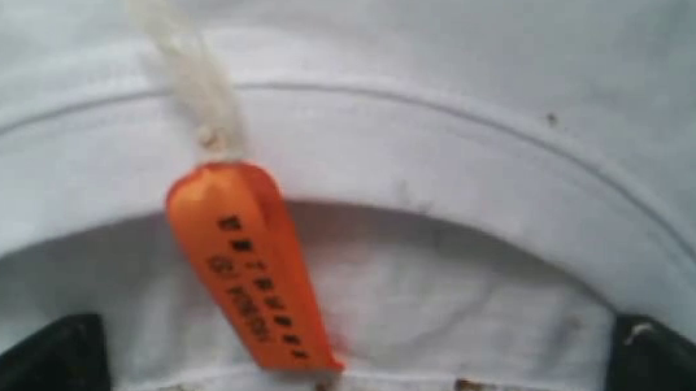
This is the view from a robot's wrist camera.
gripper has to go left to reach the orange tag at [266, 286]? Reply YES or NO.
YES.
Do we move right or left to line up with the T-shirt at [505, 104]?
Right.
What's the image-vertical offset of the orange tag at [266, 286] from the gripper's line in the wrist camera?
Up by 2.5 cm.
